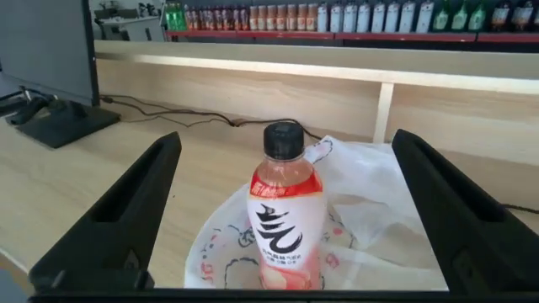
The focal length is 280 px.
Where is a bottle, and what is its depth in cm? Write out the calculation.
Position in the image: (287, 203)
Edge pixels: (247, 205), (326, 205)
Span in pixels = 326 - 247 = 79 px
Actual span ≈ 5.3 cm
Distance from the camera = focal length * actual span / span in pixels = 280 * 5.3 / 79 = 18.8 cm
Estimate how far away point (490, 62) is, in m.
0.392
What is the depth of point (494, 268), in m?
0.067
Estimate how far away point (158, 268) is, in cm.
33.5
